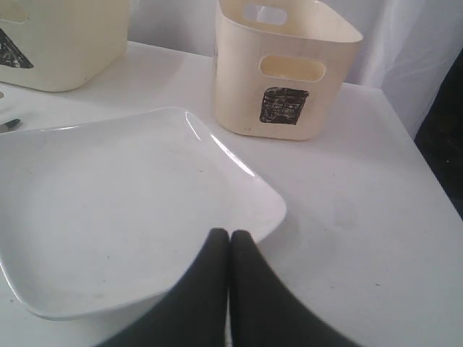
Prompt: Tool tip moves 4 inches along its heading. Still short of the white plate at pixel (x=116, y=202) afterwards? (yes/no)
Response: Yes.

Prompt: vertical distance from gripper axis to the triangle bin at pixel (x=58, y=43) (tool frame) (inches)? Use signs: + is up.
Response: 1.9

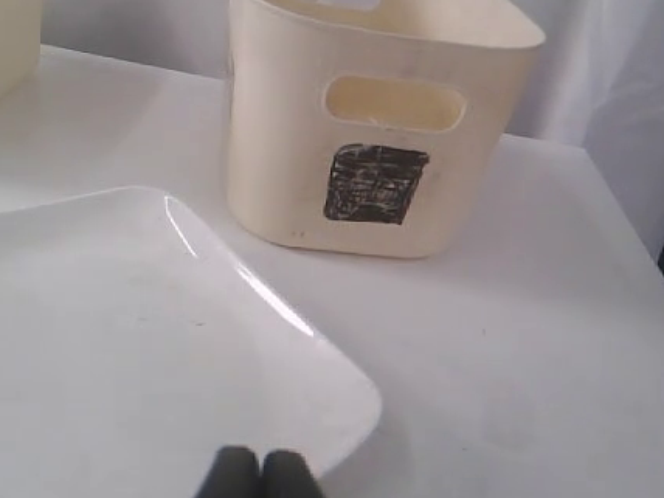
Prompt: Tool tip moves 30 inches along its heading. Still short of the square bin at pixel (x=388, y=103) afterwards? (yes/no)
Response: No.

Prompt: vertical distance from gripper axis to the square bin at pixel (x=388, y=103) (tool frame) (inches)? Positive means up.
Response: 0.7

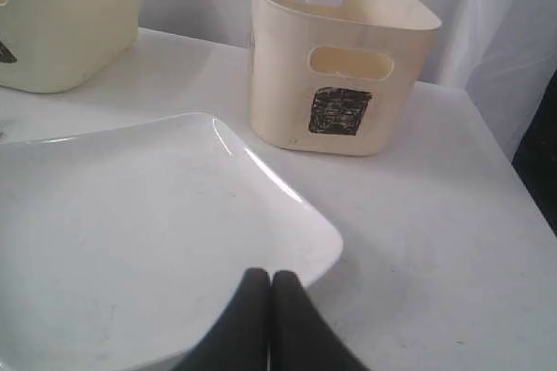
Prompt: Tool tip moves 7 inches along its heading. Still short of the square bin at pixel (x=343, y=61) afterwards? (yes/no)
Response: Yes.

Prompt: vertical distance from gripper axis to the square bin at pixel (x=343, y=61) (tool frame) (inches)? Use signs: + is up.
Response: 0.8

